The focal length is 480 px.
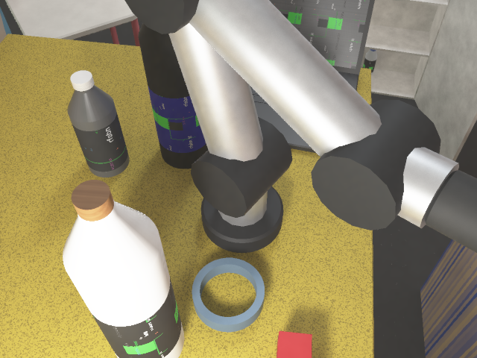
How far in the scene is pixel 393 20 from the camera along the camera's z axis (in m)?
2.15

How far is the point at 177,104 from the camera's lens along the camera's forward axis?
68.9 cm

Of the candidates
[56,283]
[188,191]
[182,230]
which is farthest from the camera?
[188,191]

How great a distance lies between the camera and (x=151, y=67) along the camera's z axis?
25.60 inches

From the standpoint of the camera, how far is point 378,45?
82.16 inches

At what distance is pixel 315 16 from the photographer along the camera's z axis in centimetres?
91.6

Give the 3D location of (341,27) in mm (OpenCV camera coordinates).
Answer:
(197, -288, 913)

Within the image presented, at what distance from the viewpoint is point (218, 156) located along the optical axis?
590 mm

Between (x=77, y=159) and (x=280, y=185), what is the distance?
347mm

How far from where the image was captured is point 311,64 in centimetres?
45.4

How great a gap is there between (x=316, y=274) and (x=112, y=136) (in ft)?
1.21

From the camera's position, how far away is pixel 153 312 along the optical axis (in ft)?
1.55

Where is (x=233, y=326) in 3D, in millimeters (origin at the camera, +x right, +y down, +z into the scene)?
(-6, 188, 611)

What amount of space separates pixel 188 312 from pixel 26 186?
35.2cm

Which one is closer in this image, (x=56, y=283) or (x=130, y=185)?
(x=56, y=283)

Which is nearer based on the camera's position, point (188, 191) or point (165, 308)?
point (165, 308)

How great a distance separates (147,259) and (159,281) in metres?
0.04
